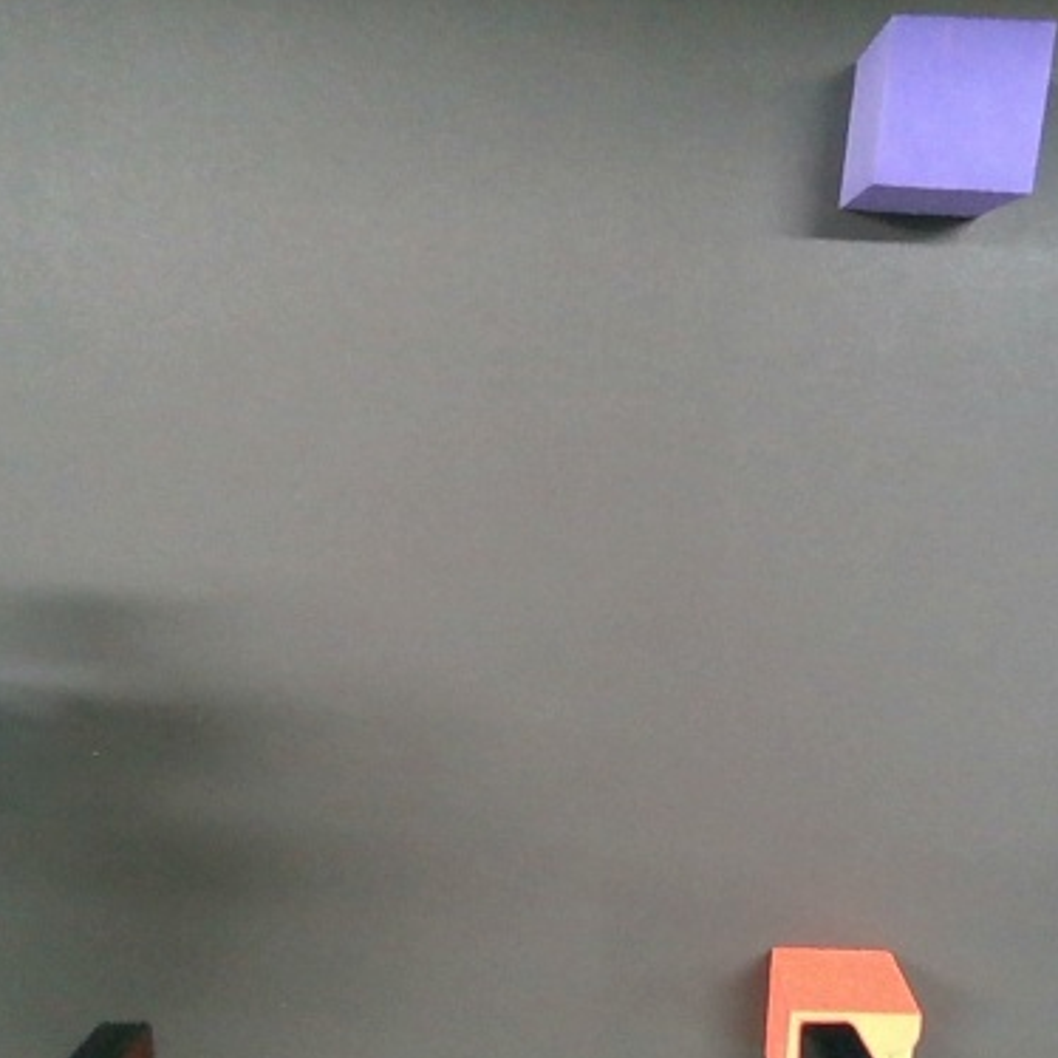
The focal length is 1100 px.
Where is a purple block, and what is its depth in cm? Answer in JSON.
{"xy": [951, 89], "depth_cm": 41.4}
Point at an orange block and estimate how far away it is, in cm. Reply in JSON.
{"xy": [855, 988], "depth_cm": 53.4}
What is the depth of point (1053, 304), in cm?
48.3
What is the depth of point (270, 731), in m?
0.552
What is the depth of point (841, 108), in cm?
46.9
